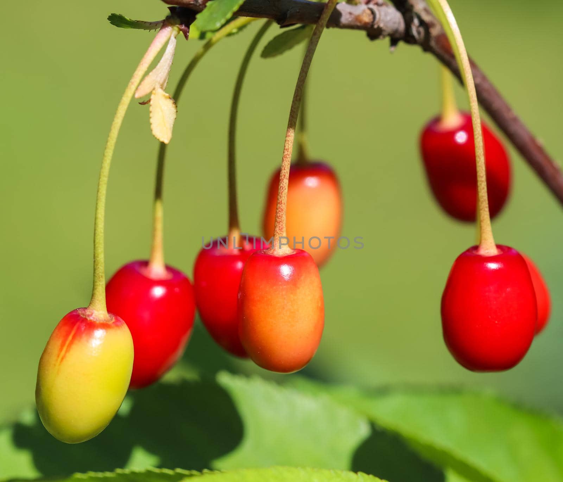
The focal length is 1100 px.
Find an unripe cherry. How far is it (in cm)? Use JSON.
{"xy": [84, 374], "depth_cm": 14.6}
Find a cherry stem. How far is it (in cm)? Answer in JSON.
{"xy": [106, 167], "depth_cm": 14.9}
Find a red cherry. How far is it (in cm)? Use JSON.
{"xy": [153, 317], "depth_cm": 17.2}
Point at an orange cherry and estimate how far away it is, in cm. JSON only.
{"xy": [280, 310], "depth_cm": 15.2}
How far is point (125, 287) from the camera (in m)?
0.17
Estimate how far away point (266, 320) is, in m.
0.15
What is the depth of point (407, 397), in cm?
21.6
